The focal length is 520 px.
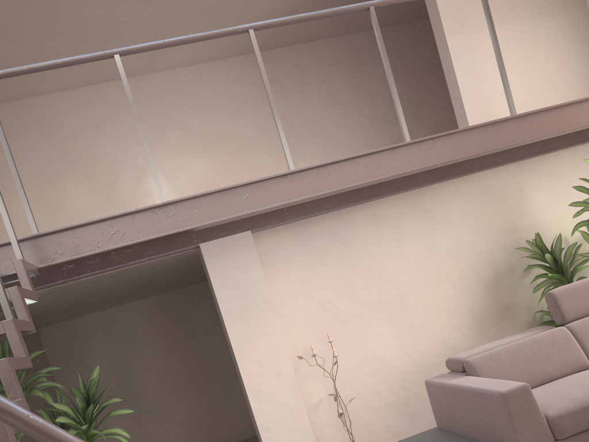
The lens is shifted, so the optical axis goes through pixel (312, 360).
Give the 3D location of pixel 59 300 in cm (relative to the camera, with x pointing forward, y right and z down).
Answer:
(451, -219, -52)

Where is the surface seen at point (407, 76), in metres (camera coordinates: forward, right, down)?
(6.28, 1.15, -3.41)

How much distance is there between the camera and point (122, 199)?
5633 mm

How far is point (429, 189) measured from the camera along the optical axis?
4.45m

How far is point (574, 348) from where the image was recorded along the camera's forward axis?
3561 mm

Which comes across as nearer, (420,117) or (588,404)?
(588,404)

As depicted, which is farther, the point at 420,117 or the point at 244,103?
the point at 420,117

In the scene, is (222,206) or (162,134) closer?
(222,206)

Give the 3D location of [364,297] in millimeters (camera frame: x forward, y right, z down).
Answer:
(4356, 441, -527)

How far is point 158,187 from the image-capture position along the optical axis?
3302 millimetres

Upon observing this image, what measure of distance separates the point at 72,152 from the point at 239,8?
2.24 metres

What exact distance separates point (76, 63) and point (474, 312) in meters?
3.48

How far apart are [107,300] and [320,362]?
101 inches

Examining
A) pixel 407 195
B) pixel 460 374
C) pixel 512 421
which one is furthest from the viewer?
pixel 407 195

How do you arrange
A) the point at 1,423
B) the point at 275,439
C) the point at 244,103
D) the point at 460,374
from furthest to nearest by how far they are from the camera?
the point at 244,103, the point at 275,439, the point at 460,374, the point at 1,423

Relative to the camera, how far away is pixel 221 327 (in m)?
6.48

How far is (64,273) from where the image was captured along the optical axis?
12.6ft

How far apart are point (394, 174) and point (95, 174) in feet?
11.7

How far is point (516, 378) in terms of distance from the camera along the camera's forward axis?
3438 mm

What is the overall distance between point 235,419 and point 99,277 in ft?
9.84

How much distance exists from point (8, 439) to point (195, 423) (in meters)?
4.54

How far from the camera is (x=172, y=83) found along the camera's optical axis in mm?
5706

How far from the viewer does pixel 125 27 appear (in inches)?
187
